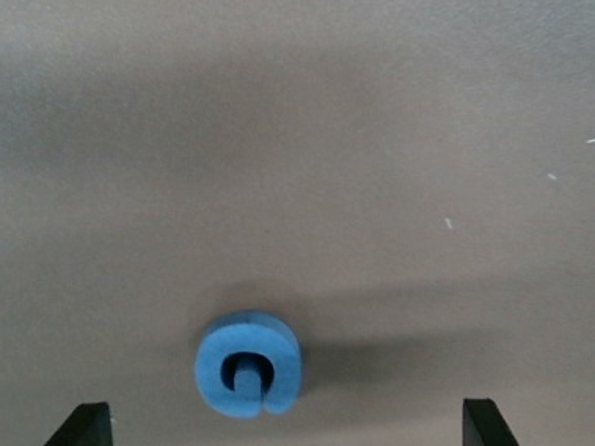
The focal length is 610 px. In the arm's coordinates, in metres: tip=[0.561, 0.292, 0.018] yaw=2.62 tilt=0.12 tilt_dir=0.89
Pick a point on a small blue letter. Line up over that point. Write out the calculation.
Small blue letter: pixel (247, 363)
Where the gripper would land: (291, 378)
Gap right in the picture ≈ -0.013 m
Gap up in the picture ≈ 0.004 m
Picture right, in the arm's axes = (cos(yaw), sin(yaw)) = (cos(2.62), sin(2.62)) = (-0.867, 0.498)
Picture up, in the arm's axes = (-sin(yaw), cos(yaw)) = (-0.498, -0.867)
Move = gap right × picture right + gap up × picture up = -0.013 × (-0.867, 0.498) + 0.004 × (-0.498, -0.867) = (0.009, -0.010) m
Goal = tip + move = (0.561, 0.292) + (0.009, -0.010) = (0.570, 0.282) m
Distance to move = √(0.009² + (-0.010)²) = 0.013 m
Lined up before moving (within 0.02 m)? 0.013 < 0.02, so yes
